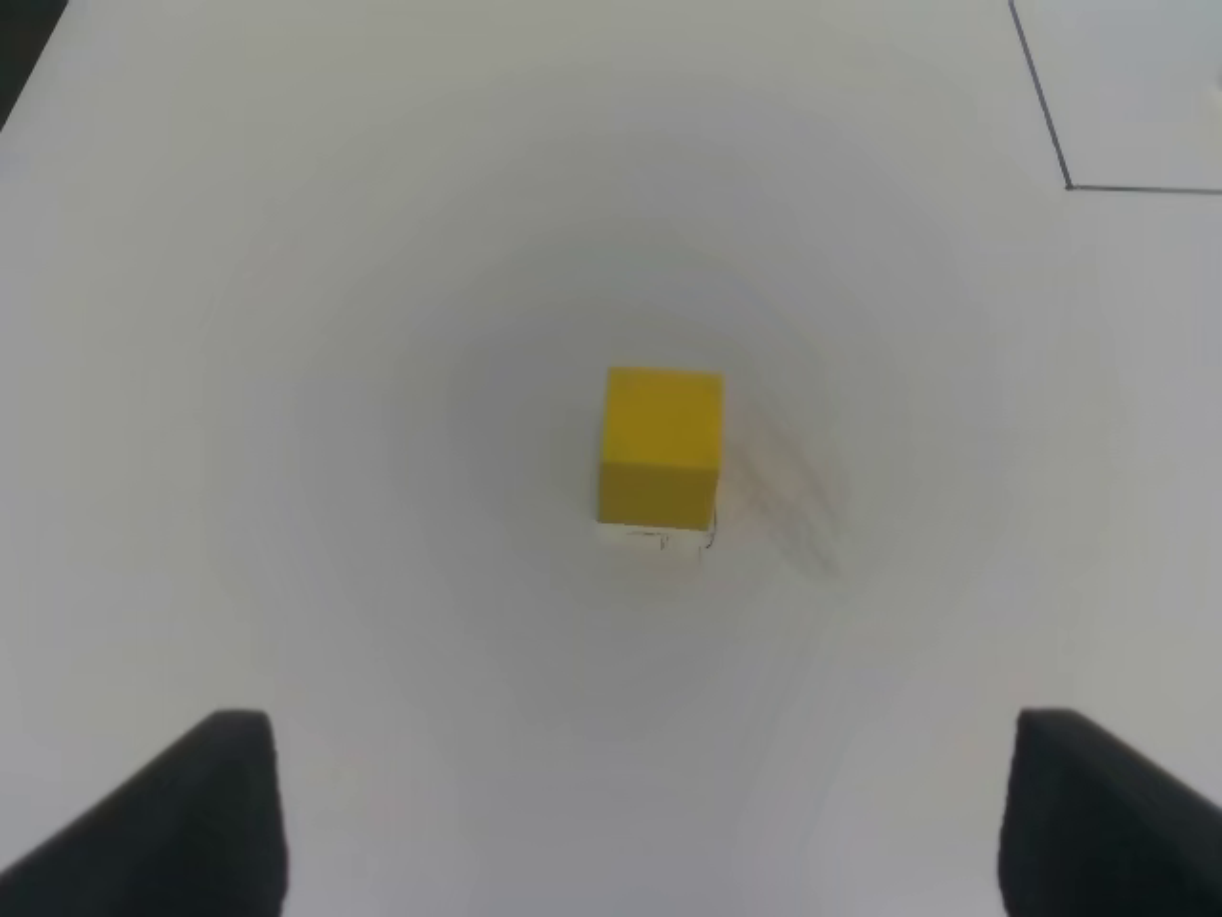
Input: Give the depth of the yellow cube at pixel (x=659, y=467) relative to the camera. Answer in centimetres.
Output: ~32.8 centimetres.
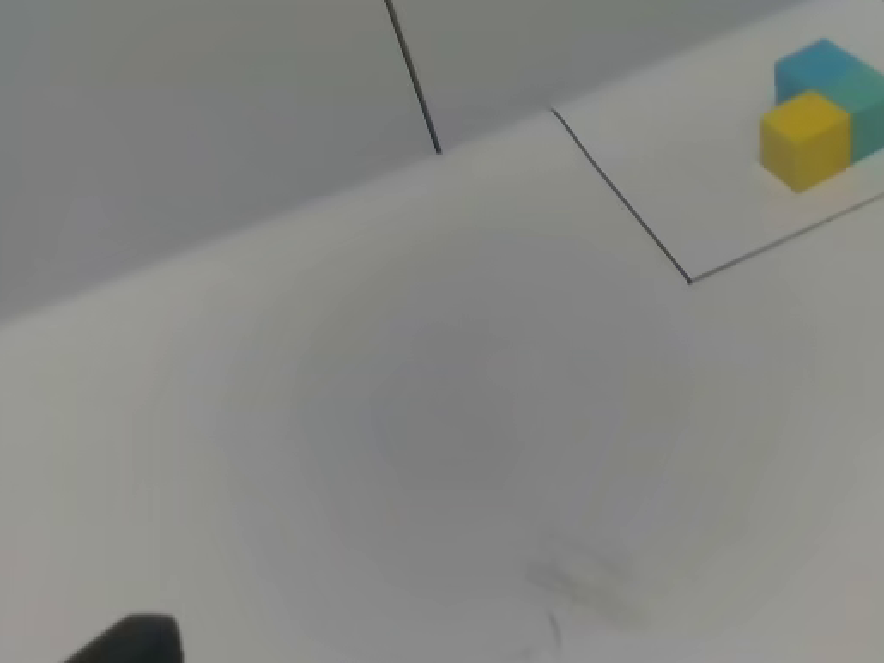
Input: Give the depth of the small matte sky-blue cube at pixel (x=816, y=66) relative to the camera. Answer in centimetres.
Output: ~61.2 centimetres.
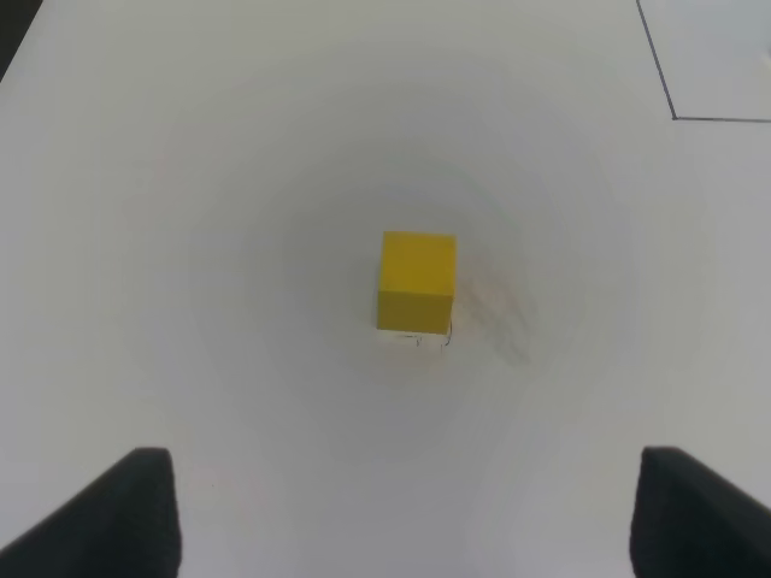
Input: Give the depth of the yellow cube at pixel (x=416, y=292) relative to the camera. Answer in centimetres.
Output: ~32.8 centimetres.
